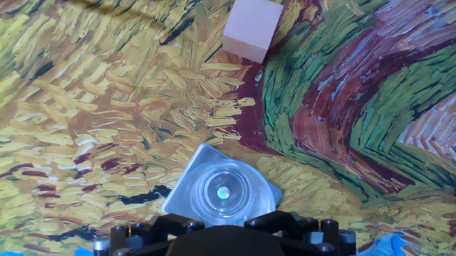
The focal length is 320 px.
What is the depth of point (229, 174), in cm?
42.1
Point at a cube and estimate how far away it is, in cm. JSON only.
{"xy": [255, 13], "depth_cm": 39.1}
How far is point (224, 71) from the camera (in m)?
0.444
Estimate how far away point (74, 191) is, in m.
0.428
